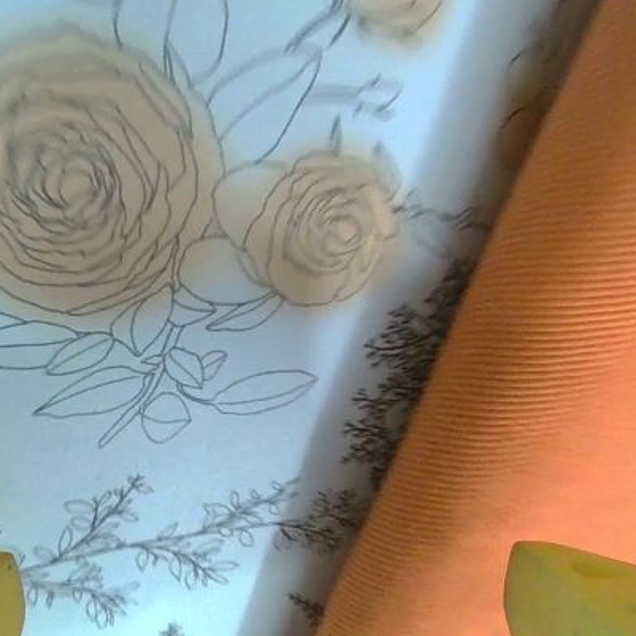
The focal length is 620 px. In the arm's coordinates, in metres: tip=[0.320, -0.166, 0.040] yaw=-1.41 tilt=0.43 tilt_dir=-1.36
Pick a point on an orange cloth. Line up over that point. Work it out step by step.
Orange cloth: pixel (592, 384)
Spot straight below the gripper: (199, 481)
Gap right in the image ≈ 0.059 m
Gap up in the image ≈ 0.021 m
Image right, in the arm's axes = (cos(yaw), sin(yaw)) = (cos(-1.41), sin(-1.41)) = (0.160, -0.987)
Image up, in the arm's axes = (-sin(yaw), cos(yaw)) = (0.987, 0.160)
Move = gap right · image right + gap up · image up = 0.059 · (0.160, -0.987) + 0.021 · (0.987, 0.160) = (0.030, -0.055) m
New position = tip + move = (0.320, -0.166) + (0.030, -0.055) = (0.350, -0.221) m
Distance to move = √(0.030² + (-0.055)²) = 0.063 m
Lined up before moving (within 0.02 m)? 0.063 ≥ 0.02, so no
